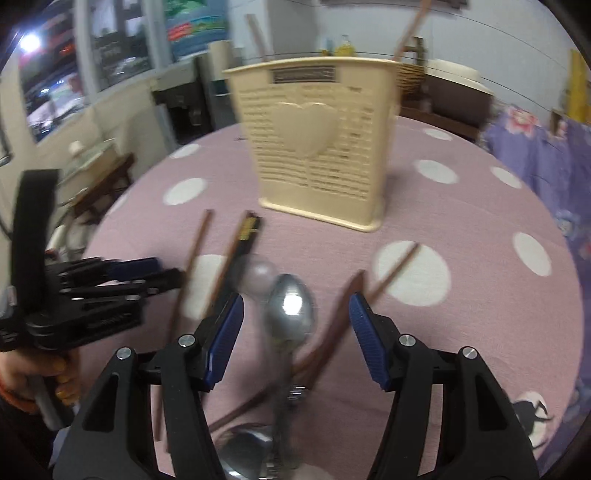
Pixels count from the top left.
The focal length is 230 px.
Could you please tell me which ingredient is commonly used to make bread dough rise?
Yeast

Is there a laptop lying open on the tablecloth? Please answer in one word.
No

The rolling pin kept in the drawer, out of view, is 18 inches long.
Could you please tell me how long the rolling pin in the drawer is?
18 inches

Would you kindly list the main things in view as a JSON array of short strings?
["cream plastic basket", "metal spoons", "chopsticks", "pink polka-dot tablecloth", "black grippers", "hand", "windows", "purple cloth"]

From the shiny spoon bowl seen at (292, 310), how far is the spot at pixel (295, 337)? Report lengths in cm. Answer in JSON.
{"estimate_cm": 2.0}

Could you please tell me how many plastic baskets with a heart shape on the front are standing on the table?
One basket

